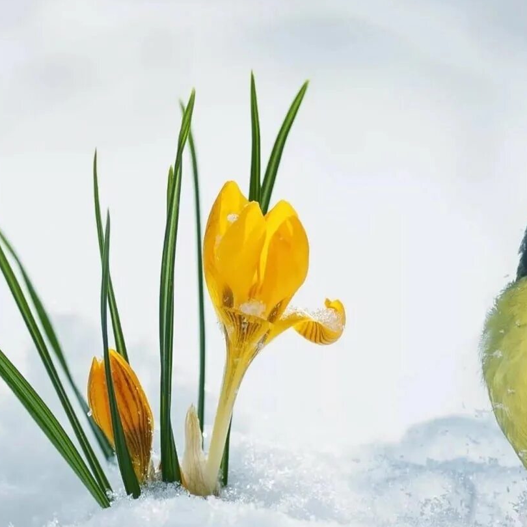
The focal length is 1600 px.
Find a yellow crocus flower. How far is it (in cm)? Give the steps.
Pixel: (251, 304)
Edge pixels: (213, 491), (281, 201)
Span in the image = sqrt((281 - 213)^2 + (491 - 201)^2) = 298 px
Actual span ≈ 7.8 cm
Distance from the camera = focal length * actual span / span in the image = 1600 * 7.8 / 298 = 41.9 cm
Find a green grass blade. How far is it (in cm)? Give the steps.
Pixel: (170, 310)
Edge pixels: (162, 479), (192, 93)
Span in the image = sqrt((192 - 162)^2 + (479 - 93)^2) = 387 px
Actual span ≈ 10.9 cm
Distance from the camera = focal length * actual span / span in the image = 1600 * 10.9 / 387 = 45.1 cm
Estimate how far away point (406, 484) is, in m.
0.483
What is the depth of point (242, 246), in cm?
41.4
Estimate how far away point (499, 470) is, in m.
0.495
